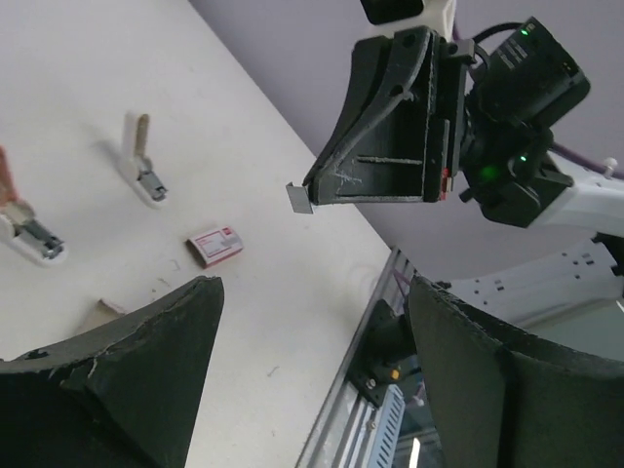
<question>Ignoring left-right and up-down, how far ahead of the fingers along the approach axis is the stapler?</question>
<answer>25 cm</answer>
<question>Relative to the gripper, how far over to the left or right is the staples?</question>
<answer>left by 12 cm</answer>
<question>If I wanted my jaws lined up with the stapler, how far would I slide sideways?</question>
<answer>left by 19 cm</answer>
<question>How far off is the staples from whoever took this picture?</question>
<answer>45 cm</answer>
